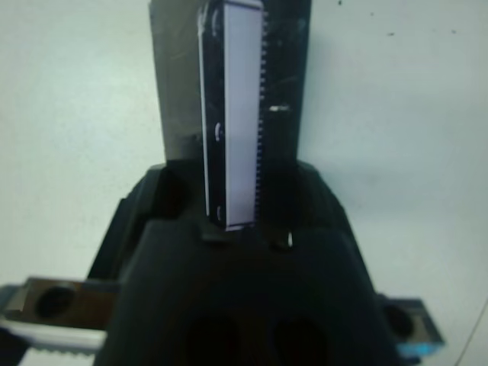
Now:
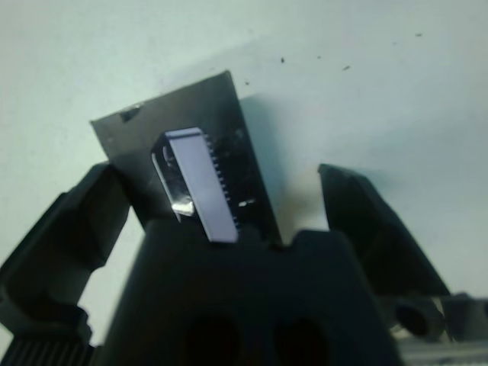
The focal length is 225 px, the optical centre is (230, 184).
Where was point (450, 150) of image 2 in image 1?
[447, 136]
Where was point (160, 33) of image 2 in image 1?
out of view
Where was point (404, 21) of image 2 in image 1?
[447, 11]
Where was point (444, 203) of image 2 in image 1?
[428, 181]
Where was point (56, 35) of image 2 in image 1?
out of view
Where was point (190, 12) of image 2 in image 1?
out of view
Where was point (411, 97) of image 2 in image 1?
[433, 78]
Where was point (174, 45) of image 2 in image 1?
out of view
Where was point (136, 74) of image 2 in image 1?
out of view
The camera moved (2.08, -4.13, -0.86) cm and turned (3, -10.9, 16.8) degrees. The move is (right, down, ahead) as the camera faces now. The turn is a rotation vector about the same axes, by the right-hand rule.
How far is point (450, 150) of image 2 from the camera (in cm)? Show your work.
In image 1: (447, 136)
Lens distortion: small
Corrected for the turn = (447, 136) rotated by (-3, 10.9, -16.8) degrees = (514, 58)
Shift in y = 58 − 150 = -92 px
Pixels from centre = 58 − 184 = -126 px
Depth = (focal length × move down − pixels from centre × move ahead) ÷ shift = (225 × (-4.13) − (-126) × (-0.86)) ÷ (-92) = (-929.25 − 108.36) ÷ (-92) = -1037.61 ÷ (-92) = 11.3 cm
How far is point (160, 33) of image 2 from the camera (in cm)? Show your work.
In image 1: out of view, so can't triangulate
Estimated depth ≈ 12.5 cm
